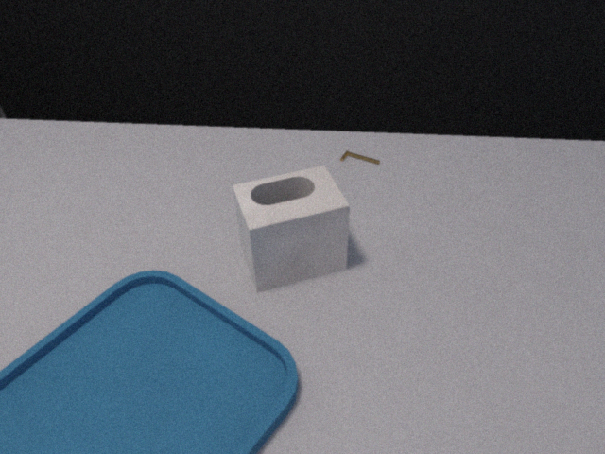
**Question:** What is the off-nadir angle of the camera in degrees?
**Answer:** 47

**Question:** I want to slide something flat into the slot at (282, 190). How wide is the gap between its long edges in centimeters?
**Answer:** 2.3

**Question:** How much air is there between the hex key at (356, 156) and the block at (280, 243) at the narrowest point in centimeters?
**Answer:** 8.7

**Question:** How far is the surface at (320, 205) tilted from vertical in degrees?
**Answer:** 90

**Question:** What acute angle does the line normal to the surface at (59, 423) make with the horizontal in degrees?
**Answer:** 90

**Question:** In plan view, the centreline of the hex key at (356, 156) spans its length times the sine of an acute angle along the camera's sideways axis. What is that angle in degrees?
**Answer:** 61

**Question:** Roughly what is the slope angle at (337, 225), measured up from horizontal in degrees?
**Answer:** 90

